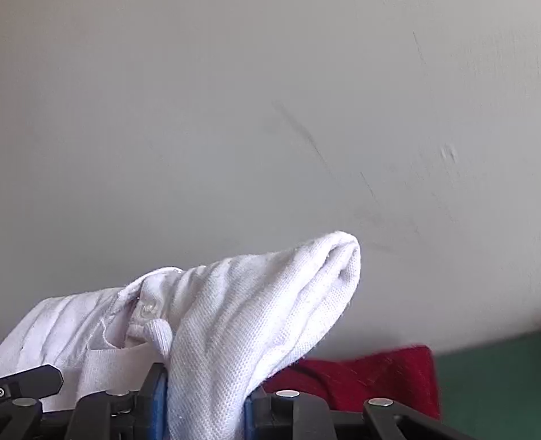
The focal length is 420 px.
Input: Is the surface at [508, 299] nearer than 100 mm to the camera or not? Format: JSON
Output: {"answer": false}
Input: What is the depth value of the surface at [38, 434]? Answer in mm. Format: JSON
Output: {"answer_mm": 69}
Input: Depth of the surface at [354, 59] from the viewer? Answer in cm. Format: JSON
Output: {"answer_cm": 22.4}
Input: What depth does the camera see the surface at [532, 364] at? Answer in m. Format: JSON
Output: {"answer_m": 0.251}
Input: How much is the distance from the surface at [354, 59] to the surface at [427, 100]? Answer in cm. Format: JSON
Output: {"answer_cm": 4.7}
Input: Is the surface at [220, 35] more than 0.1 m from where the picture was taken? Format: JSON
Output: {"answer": true}
